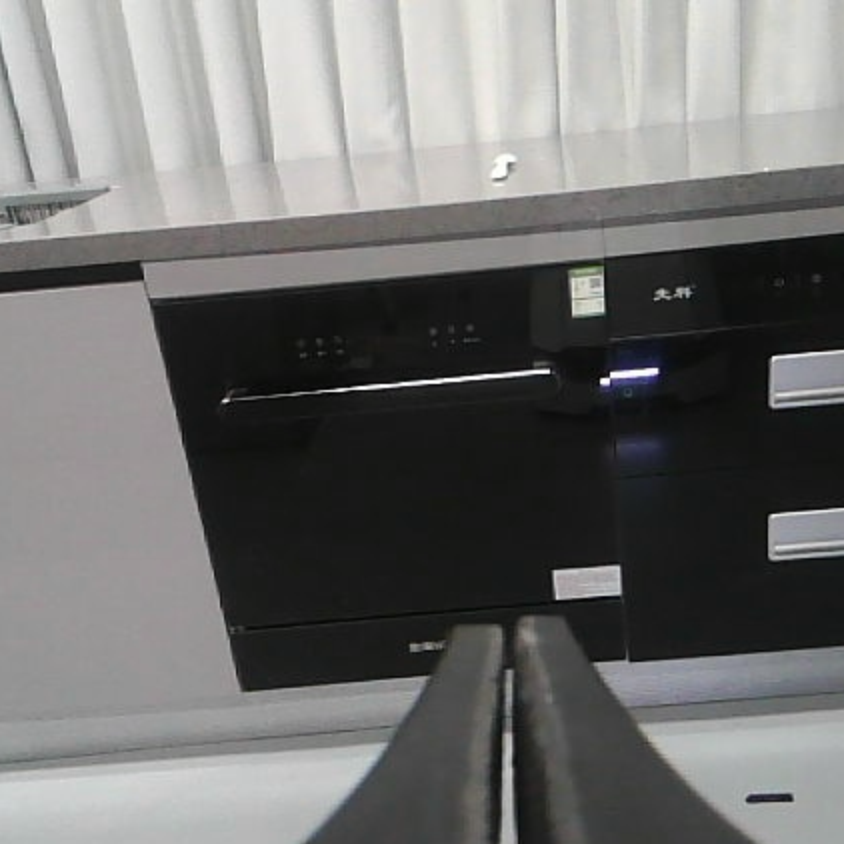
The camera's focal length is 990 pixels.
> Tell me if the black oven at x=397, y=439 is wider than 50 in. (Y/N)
N.
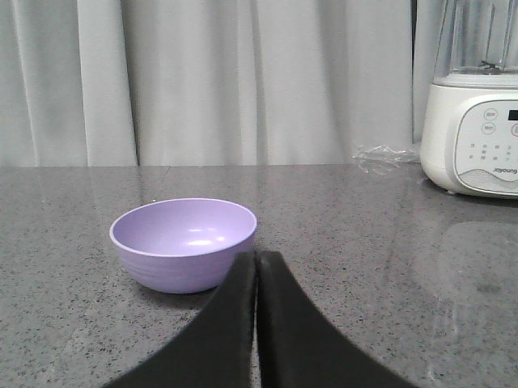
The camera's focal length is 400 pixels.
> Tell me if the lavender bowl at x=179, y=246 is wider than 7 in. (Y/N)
N.
